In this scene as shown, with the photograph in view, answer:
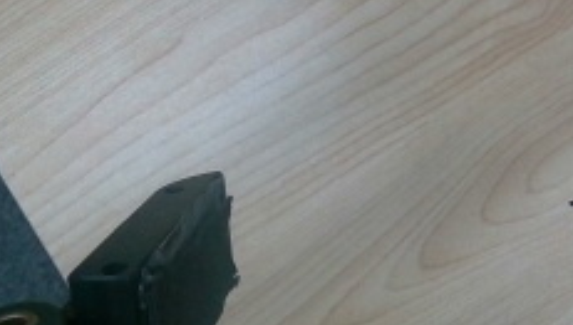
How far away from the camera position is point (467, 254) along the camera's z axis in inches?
7.78

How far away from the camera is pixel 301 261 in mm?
208

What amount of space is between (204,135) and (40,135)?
0.066 m

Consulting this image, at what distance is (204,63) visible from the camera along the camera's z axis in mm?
231

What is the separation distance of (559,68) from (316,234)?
0.118 m

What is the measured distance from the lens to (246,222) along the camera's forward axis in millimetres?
214

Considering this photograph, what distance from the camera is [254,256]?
8.30 inches

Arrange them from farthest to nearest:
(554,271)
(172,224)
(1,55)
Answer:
(1,55) → (554,271) → (172,224)

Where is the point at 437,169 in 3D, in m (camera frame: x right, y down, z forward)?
(0.060, 0.003, 0.206)

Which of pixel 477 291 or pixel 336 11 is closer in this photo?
pixel 477 291

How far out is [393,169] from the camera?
209 millimetres

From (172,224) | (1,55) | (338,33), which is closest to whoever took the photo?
(172,224)

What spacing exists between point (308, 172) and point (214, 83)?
53 millimetres

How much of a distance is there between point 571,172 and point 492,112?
0.039 m

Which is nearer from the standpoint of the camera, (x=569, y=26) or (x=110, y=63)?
(x=569, y=26)

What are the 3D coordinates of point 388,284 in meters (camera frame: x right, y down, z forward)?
(0.039, 0.047, 0.200)

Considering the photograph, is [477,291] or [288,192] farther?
[288,192]

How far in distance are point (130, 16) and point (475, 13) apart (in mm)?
141

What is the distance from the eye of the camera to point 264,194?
0.216 metres

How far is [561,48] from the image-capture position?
0.684 ft

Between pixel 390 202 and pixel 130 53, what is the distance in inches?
4.80

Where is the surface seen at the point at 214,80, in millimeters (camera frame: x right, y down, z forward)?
(-28, -32, 229)

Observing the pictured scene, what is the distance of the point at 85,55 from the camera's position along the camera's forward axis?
0.786 ft
